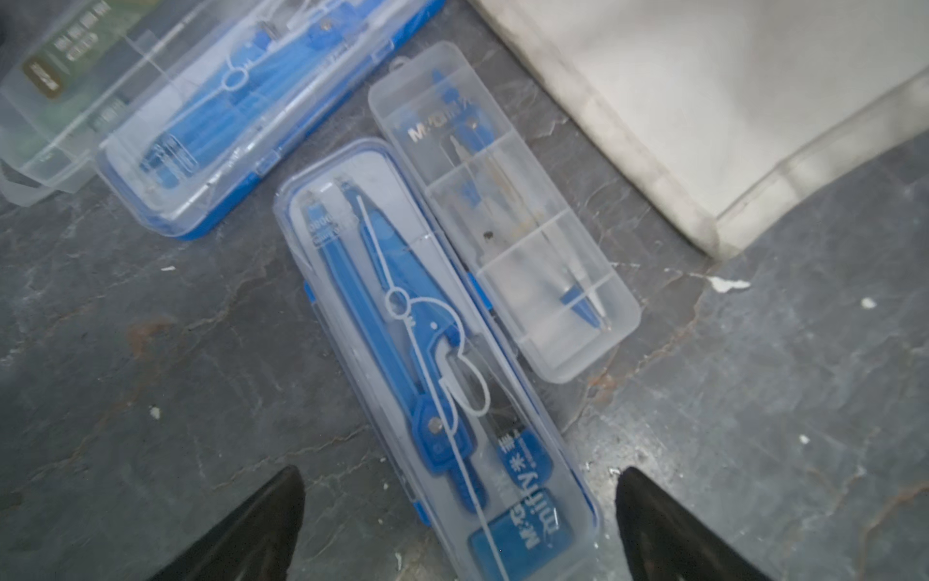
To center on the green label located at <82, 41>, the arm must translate left.
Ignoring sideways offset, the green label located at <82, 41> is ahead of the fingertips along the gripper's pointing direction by 9.2 centimeters.
